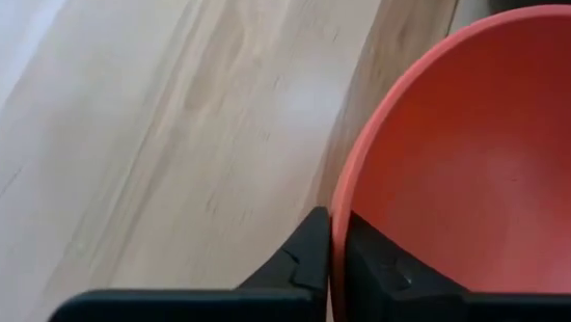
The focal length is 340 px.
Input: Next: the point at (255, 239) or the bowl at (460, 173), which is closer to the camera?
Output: the bowl at (460, 173)
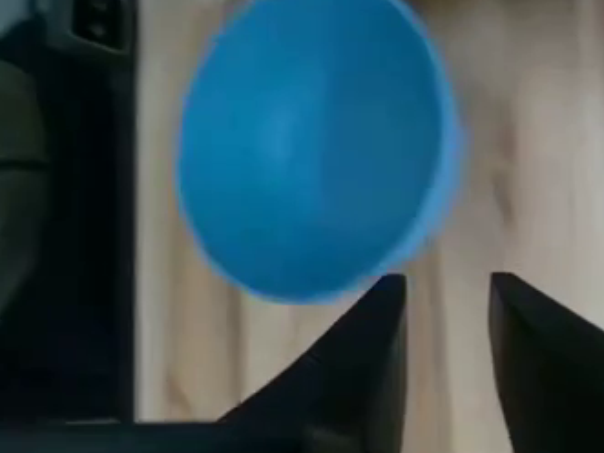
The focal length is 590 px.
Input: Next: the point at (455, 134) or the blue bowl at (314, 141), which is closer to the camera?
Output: the point at (455, 134)
